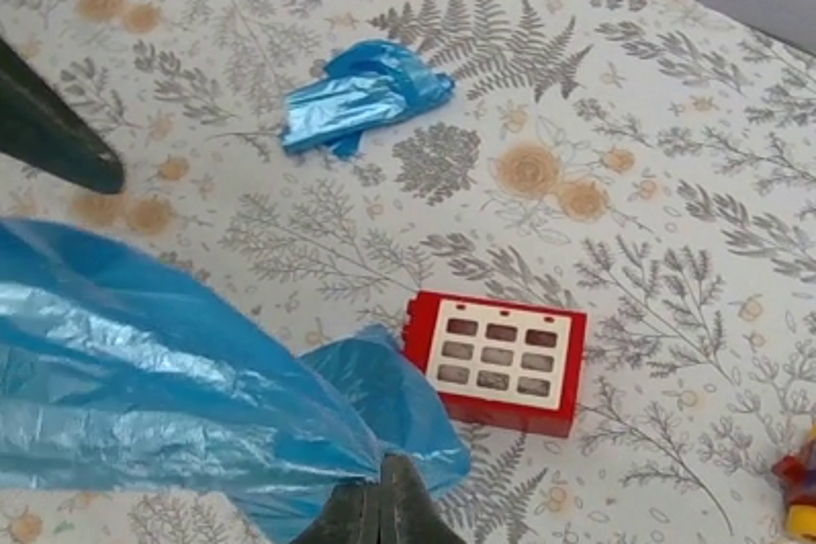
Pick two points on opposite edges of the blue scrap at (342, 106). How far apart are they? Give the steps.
Actual span ≈ 10.5 cm
Edge pixels: (282, 140), (422, 61)
Span in the image = √((422 - 282)² + (140 - 61)²) = 161 px
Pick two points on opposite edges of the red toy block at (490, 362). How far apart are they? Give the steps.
Actual span ≈ 6.7 cm
Edge pixels: (482, 421), (499, 302)
Span in the image = √((499 - 482)² + (421 - 302)²) = 120 px
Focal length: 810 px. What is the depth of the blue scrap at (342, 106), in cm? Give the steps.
Distance = focal length · actual span / span in the image = 810 · 10.5 / 161 = 52.8 cm
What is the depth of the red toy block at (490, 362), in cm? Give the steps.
Distance = focal length · actual span / span in the image = 810 · 6.7 / 120 = 45.2 cm
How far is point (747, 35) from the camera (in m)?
0.539
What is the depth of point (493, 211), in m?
0.510
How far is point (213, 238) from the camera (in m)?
0.525
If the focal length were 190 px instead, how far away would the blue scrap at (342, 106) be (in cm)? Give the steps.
Distance = focal length · actual span / span in the image = 190 · 10.5 / 161 = 12.4 cm
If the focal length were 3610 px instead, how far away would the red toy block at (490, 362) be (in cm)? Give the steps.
Distance = focal length · actual span / span in the image = 3610 · 6.7 / 120 = 201.6 cm
